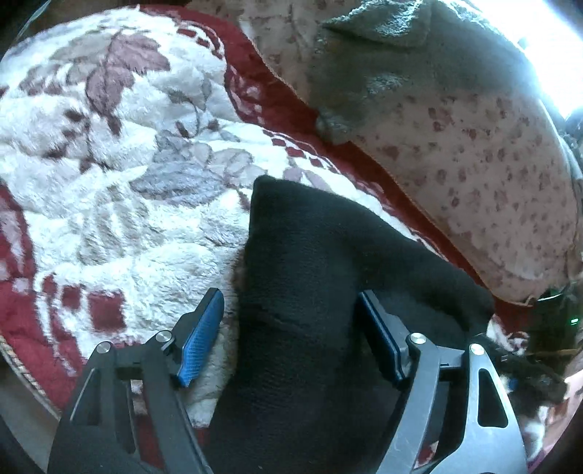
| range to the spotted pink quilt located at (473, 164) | 13 inches. |
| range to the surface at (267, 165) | 9 inches. |
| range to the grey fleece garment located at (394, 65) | 11 inches. |
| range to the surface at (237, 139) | 10 inches. |
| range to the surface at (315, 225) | 5 inches. |
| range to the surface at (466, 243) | 15 inches. |
